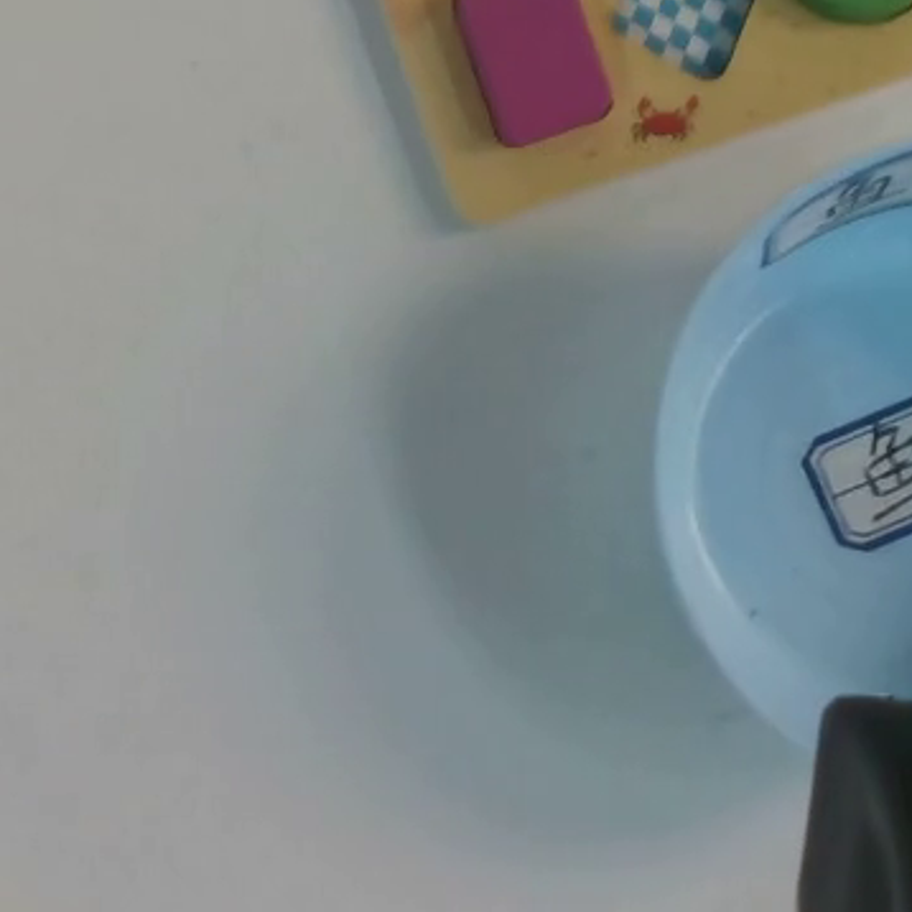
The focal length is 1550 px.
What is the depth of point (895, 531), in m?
0.31
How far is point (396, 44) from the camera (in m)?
0.32
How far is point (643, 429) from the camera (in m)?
0.31
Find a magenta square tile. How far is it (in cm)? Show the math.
Location: (533, 49)
Opposite edges: (474, 72), (590, 32)
Span in pixels = sqrt((590 - 474)^2 + (72 - 32)^2) = 123 px
Physical span: about 2.5 cm
Distance = focal length * physical span / span in pixels = 1550 * 2.5 / 123 = 31.5 cm
